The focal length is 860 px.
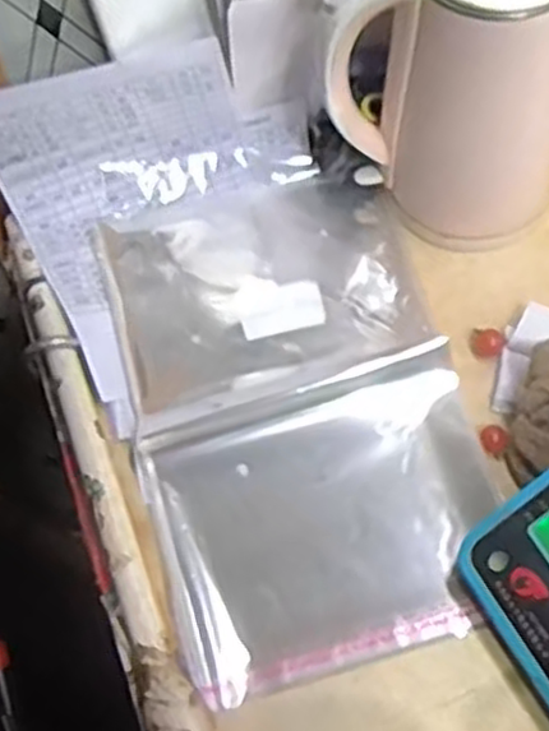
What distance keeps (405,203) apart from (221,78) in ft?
0.591

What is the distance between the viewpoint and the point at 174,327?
73.8cm

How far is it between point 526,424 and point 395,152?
0.809 feet

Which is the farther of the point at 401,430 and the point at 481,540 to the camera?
the point at 401,430

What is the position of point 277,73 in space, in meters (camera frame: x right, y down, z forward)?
(0.005, -0.239, 0.746)

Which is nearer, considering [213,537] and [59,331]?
[213,537]

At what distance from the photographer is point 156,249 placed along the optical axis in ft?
2.600

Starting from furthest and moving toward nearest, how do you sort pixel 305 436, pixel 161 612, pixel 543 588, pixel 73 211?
1. pixel 73 211
2. pixel 305 436
3. pixel 161 612
4. pixel 543 588

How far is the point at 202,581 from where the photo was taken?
0.631 metres

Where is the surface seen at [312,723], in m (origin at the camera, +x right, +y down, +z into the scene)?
(0.025, 0.249, 0.574)

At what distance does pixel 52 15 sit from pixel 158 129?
116 mm

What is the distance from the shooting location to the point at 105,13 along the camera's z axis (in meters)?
0.669

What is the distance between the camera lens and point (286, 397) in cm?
69.5

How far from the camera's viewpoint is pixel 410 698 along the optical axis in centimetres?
57.6

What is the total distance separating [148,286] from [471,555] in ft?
1.213

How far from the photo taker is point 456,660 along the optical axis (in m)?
0.583

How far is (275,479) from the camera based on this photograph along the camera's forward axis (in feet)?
2.180

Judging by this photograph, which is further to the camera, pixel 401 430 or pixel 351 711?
pixel 401 430

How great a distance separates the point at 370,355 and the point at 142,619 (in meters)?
0.272

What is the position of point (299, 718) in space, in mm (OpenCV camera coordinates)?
(17, 246, 577)

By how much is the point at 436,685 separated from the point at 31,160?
0.536 meters

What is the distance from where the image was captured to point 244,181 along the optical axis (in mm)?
815

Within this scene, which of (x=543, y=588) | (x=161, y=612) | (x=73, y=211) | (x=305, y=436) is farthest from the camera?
(x=73, y=211)
